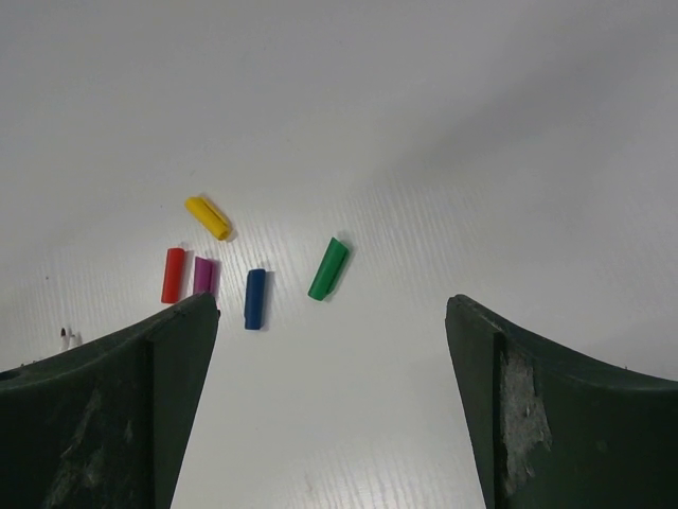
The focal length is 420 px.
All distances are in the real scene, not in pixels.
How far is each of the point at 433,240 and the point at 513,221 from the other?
0.05m

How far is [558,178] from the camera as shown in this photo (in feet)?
0.81

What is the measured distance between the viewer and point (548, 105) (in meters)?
0.26

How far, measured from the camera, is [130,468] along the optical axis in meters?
0.09

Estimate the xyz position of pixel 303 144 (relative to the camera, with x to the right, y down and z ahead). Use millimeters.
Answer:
(-31, -77, 299)

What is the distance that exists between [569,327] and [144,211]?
0.31 metres

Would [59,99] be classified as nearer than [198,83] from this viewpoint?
No

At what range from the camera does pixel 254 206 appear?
30.4 centimetres

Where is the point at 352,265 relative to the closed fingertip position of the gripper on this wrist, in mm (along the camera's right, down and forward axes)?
(7, -7, 128)

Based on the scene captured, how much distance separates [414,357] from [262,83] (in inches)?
9.02

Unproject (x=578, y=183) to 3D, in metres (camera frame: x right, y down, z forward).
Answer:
(0.137, -0.040, 0.244)

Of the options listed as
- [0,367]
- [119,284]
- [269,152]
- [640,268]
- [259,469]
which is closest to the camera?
[640,268]

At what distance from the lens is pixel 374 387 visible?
26.3cm

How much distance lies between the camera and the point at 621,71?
0.804 ft

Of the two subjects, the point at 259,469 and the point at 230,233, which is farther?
the point at 230,233

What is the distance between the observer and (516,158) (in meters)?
0.26

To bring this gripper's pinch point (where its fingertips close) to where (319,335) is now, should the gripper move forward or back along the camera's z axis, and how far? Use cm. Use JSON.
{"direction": "forward", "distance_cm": 12.8}

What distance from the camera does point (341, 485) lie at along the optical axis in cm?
26.0

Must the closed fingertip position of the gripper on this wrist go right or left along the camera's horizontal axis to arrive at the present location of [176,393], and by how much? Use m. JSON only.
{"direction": "left", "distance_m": 0.043}

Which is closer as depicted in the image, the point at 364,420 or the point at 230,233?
the point at 364,420

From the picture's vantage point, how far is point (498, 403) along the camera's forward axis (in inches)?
4.09

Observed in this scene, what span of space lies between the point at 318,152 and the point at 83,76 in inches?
9.81

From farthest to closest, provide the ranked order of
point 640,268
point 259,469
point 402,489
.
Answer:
point 259,469
point 402,489
point 640,268

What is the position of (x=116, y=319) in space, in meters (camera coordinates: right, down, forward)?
(-0.183, 0.054, 0.327)

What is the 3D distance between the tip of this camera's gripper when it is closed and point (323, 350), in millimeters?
135

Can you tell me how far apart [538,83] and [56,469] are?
0.29 m

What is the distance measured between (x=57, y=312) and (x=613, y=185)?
420 mm
